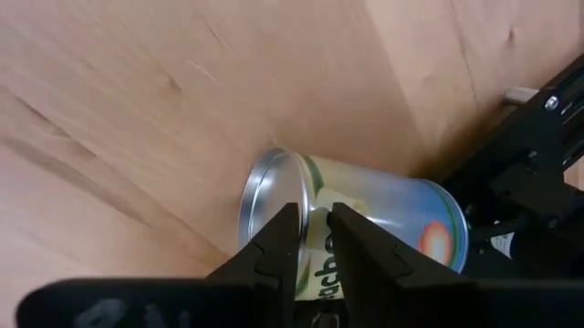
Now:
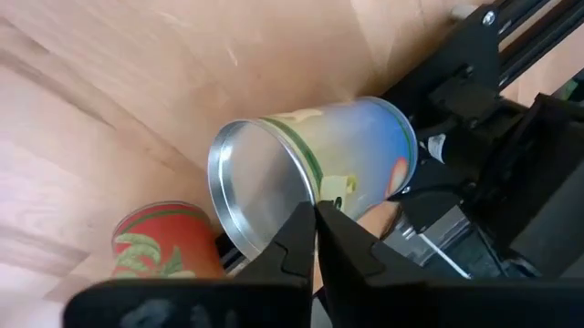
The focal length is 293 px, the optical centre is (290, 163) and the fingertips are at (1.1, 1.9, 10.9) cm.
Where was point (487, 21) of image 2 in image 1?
[550, 106]
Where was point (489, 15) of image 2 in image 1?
[552, 100]
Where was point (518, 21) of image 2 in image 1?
[578, 103]
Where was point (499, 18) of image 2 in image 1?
[562, 103]
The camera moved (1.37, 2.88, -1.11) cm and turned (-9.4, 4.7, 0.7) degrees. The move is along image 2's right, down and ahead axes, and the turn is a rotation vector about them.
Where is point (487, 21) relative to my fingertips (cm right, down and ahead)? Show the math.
In image 1: (550, 106)
Lens distortion: small
Corrected for the turn = (550, 106) rotated by (9.4, -4.7, -0.7) degrees = (519, 57)
Parallax in y = 57 − 21 = 36 px
Pixels from centre = 57 − 163 = -106 px
Depth = (focal length × move down − pixels from centre × move ahead) / parallax = (293 × 2.88 − (-106) × (-1.11)) / 36 = (843.84 − 117.66) / 36 = 726.18 / 36 = 20.2 cm
Right of the camera ≈ 13.8 cm
Down from the camera ≈ -10.0 cm
From the fingertips = (right, down, depth) − fingertips = (13.8, -10.0, 20.2) − (1.1, 1.9, 10.9) = (12.7, -11.9, 9.3) cm
Would closing now pinch that exact spot? no
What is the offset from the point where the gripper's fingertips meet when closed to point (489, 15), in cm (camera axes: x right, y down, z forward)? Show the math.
In image 1: (552, 100)
Lens distortion: small
Corrected for the turn = (552, 100) rotated by (9.4, -4.7, -0.7) degrees = (522, 51)
Parallax in y = 51 − 15 = 36 px
Pixels from centre = 51 − 163 = -112 px
Depth = (focal length × move down − pixels from centre × move ahead) / parallax = (293 × 2.88 − (-112) × (-1.11)) / 36 = (843.84 − 124.32) / 36 = 719.52 / 36 = 20.0 cm
Right of the camera ≈ 13.8 cm
Down from the camera ≈ -10.3 cm
From the fingertips = (right, down, depth) − fingertips = (13.8, -10.3, 20.0) − (1.1, 1.9, 10.9) = (12.7, -12.2, 9.1) cm
Would closing now pinch that exact spot? no
